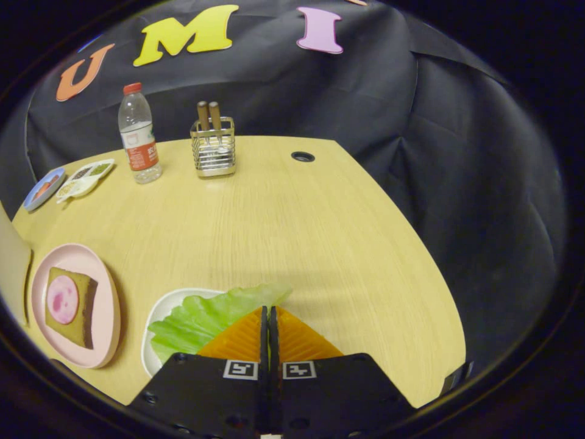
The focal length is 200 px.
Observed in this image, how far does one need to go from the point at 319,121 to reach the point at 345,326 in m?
0.75

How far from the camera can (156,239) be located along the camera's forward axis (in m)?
0.23

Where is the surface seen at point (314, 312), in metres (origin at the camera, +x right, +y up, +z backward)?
(0.025, -0.113, -0.187)

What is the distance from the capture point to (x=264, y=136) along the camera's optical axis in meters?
0.56

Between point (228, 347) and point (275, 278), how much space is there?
13.8 centimetres

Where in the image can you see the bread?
(80, 320)

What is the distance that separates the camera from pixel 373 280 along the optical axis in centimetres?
22.4

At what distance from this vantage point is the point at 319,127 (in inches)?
26.95

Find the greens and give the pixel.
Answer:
(205,317)

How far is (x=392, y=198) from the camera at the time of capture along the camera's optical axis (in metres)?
0.81

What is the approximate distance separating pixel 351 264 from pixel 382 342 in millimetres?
124

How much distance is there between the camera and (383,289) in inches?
8.43

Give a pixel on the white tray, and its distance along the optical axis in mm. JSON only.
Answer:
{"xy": [156, 317], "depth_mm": 141}

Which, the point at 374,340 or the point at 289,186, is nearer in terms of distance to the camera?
the point at 374,340

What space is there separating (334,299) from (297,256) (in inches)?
3.02

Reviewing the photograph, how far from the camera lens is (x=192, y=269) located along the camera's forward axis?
0.21 metres

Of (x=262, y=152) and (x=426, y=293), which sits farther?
(x=262, y=152)

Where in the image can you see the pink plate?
(104,341)

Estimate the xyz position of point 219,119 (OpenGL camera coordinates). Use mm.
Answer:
(-108, 178, -250)

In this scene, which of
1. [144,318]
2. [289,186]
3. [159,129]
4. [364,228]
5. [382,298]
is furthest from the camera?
[159,129]

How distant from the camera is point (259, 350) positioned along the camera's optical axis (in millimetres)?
79

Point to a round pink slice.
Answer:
(63, 299)
